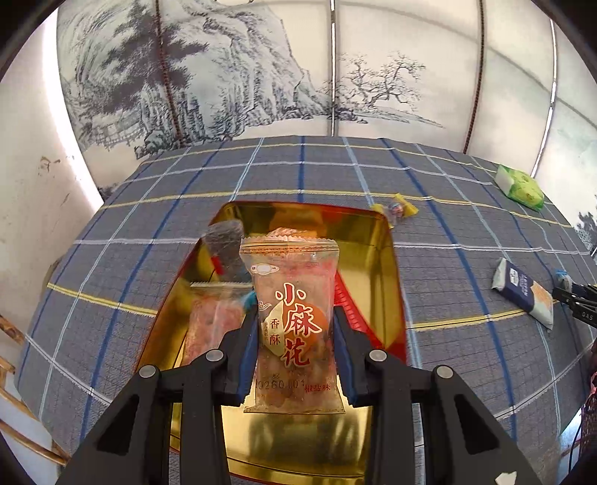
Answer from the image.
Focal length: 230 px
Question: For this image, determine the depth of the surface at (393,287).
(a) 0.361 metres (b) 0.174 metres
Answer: (b) 0.174 metres

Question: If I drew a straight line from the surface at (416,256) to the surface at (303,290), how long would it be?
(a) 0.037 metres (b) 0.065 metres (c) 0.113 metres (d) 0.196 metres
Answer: (d) 0.196 metres

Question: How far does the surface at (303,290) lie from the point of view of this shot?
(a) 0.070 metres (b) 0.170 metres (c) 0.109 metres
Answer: (c) 0.109 metres

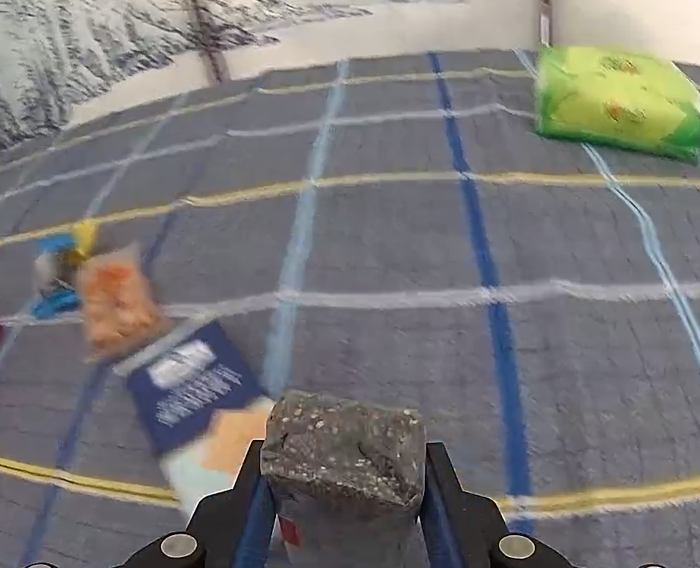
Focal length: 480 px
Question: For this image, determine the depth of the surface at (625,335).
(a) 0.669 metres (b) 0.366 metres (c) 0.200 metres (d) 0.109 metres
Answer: (c) 0.200 metres

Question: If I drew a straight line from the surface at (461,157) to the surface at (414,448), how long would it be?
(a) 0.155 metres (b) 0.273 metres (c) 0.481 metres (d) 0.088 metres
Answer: (b) 0.273 metres

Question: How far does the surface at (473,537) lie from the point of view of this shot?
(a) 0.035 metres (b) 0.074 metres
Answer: (b) 0.074 metres

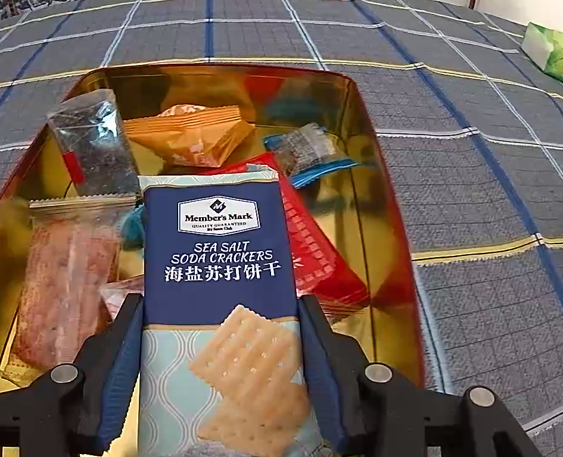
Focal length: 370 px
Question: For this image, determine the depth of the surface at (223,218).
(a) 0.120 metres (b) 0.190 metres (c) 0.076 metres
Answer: (a) 0.120 metres

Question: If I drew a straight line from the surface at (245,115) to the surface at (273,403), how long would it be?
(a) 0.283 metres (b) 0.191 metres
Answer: (b) 0.191 metres

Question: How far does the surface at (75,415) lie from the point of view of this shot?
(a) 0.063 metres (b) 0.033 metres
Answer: (a) 0.063 metres

